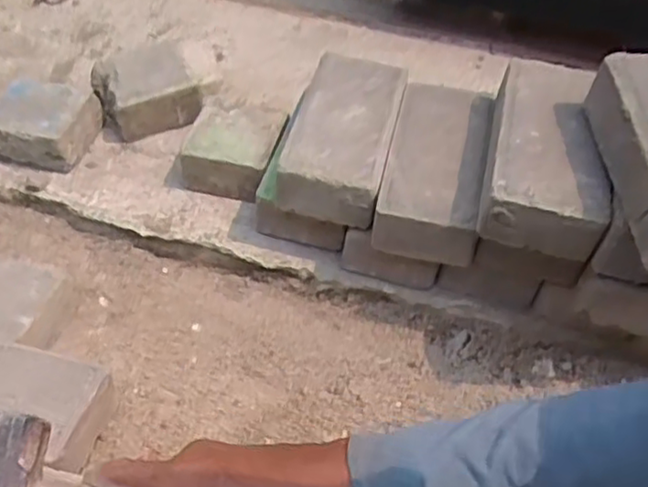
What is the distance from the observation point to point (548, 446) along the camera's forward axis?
0.373m

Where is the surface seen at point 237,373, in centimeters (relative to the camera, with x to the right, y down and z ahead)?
(-9.0, 13.4, 71.5)

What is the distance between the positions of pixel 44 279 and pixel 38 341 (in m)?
0.072

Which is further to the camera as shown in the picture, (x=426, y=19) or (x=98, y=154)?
(x=426, y=19)

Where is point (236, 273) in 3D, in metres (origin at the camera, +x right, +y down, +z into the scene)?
(-0.101, 0.034, 0.795)

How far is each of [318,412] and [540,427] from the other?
1.094ft

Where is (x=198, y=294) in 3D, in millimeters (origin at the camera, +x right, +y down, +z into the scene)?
(-145, 58, 792)

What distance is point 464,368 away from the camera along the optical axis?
29.16 inches

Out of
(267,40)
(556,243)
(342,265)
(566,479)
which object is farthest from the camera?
(267,40)

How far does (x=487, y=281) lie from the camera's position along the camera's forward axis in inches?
29.28

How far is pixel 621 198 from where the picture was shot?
592mm

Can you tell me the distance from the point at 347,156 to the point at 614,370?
1.193ft

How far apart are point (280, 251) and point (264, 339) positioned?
0.331 ft

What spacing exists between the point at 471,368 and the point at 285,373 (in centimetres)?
20.2

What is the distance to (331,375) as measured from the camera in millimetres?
711

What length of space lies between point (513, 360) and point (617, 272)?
0.573 feet

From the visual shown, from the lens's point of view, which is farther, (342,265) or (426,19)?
(426,19)

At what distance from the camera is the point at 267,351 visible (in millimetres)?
732

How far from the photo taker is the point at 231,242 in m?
0.787

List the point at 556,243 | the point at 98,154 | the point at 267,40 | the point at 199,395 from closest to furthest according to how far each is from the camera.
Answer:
the point at 556,243
the point at 199,395
the point at 98,154
the point at 267,40

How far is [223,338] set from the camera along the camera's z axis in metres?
0.746

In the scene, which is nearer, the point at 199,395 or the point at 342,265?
the point at 199,395

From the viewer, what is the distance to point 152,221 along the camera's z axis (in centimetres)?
79.9
